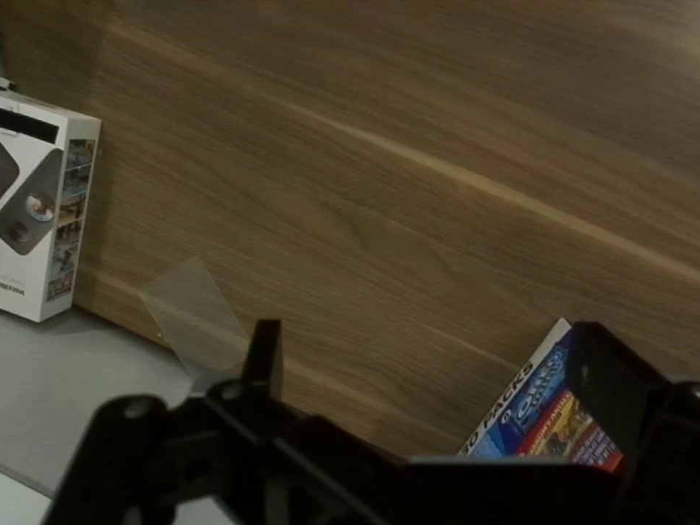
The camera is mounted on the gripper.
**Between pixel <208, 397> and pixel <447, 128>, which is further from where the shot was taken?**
pixel <447, 128>

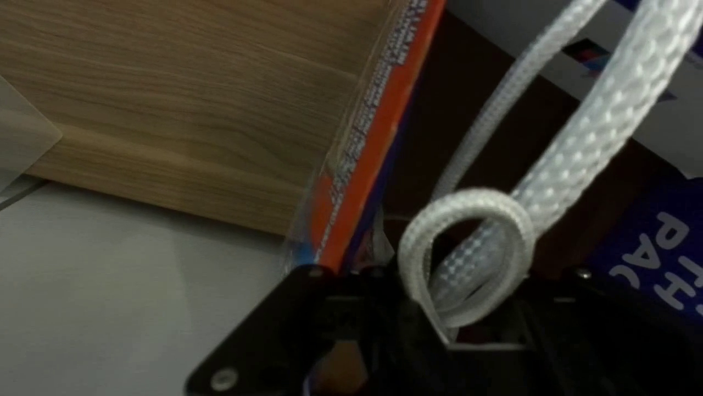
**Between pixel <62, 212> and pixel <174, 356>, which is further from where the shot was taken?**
pixel <62, 212>

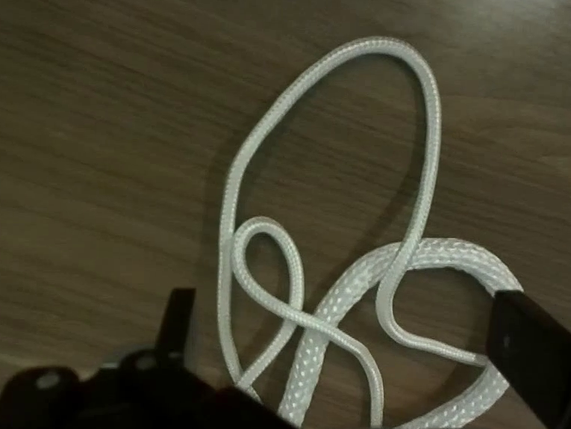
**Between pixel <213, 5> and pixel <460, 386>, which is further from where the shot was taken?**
pixel <460, 386>

